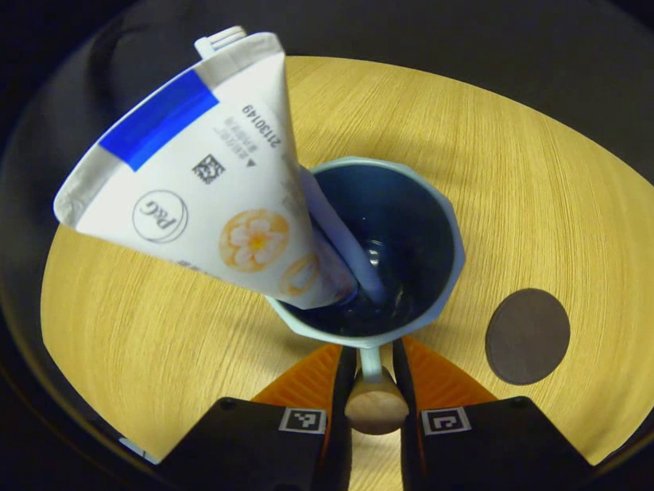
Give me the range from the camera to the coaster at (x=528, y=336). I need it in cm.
The depth is 17.6 centimeters.
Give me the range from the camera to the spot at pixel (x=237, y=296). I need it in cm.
The depth is 23.1 centimeters.
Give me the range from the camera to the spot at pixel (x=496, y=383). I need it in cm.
The depth is 16.4 centimeters.
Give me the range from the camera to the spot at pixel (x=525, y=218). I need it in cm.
The depth is 22.2 centimeters.
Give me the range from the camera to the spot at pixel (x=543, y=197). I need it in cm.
The depth is 22.6 centimeters.
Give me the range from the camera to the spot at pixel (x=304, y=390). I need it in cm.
The depth is 8.6 centimeters.
